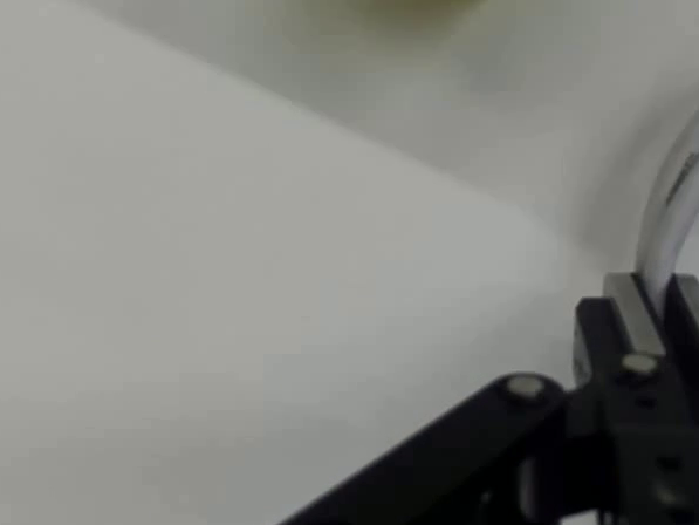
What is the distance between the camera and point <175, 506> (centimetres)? Roughly 19.7 cm from the viewpoint.
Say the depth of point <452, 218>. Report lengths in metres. Close to 0.173 m.
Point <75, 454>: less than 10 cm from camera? no
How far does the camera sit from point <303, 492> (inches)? Roughly 7.7 in from the viewpoint.
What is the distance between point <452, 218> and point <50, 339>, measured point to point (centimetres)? I get 8.9 cm.
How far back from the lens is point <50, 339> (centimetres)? Depth: 18.6 cm.
